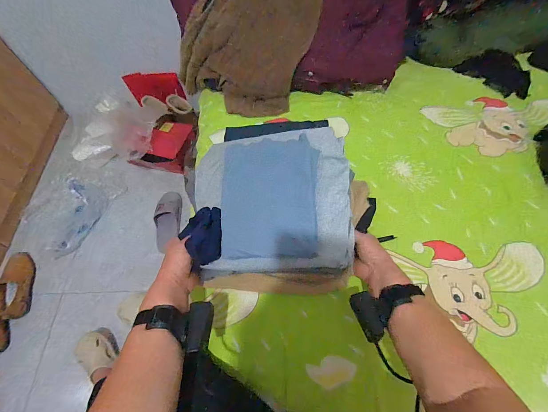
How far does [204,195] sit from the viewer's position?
479mm

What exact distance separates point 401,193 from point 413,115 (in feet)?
0.860

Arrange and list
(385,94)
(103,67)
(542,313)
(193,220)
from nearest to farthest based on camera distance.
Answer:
1. (193,220)
2. (542,313)
3. (385,94)
4. (103,67)

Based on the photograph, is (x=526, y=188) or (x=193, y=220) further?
(x=526, y=188)

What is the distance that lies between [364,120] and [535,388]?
25.63 inches

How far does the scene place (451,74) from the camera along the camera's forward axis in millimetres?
808

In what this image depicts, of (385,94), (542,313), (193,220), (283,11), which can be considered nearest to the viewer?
(193,220)

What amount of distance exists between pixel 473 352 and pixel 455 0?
3.047 ft

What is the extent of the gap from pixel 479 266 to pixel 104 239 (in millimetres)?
1338

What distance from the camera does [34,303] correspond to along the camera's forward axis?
3.419 feet

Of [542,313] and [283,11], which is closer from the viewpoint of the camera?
[542,313]

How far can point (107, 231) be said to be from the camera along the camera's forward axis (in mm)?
1202

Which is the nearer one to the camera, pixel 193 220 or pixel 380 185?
pixel 193 220

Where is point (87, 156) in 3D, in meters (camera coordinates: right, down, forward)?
(-0.873, -0.232, 1.253)

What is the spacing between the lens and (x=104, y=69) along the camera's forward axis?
3.903 feet

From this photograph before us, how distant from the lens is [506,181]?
24.17 inches

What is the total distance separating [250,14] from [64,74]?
0.871 metres

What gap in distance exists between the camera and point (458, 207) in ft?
1.967

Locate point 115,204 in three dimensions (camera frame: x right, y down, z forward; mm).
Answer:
(-740, -7, 1252)

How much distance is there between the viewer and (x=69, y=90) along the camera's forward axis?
112.3cm

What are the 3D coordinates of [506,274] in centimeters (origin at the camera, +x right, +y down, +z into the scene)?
(46.0, 13.5, 53.0)

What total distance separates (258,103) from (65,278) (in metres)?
1.043

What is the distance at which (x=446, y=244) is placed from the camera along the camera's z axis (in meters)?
0.575
